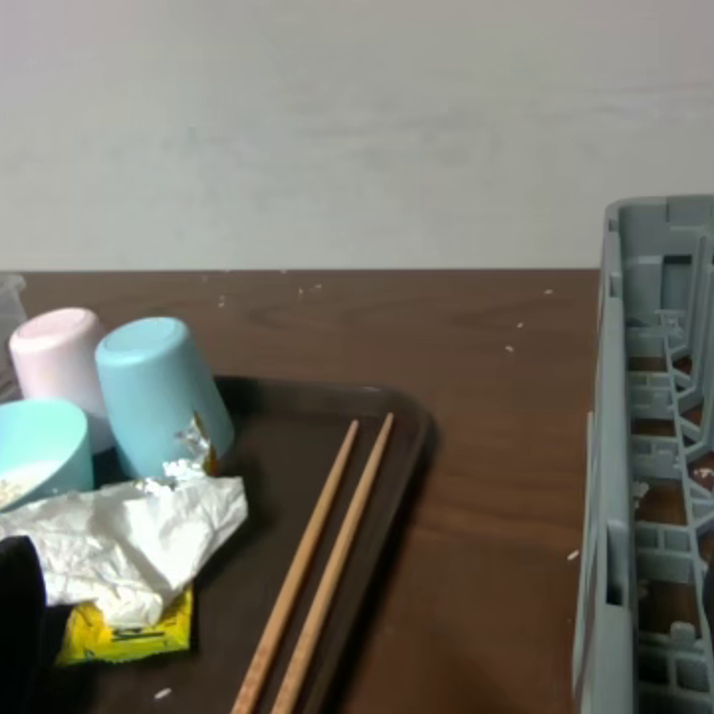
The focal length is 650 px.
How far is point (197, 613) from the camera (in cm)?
30.2
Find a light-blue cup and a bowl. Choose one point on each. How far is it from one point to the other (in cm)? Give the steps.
Light-blue cup: pixel (153, 369), depth ≈ 37.7 cm
Bowl: pixel (24, 437), depth ≈ 41.2 cm
Gap in the image plane ≈ 10.6 cm
Depth gap = 41.2 - 37.7 = 3.5 cm
Distance = sqrt(gap in the image plane^2 + depth gap^2) = sqrt(10.6^2 + 3.5^2) = 11.2 cm
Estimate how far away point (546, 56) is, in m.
0.51
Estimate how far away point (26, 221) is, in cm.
75.4
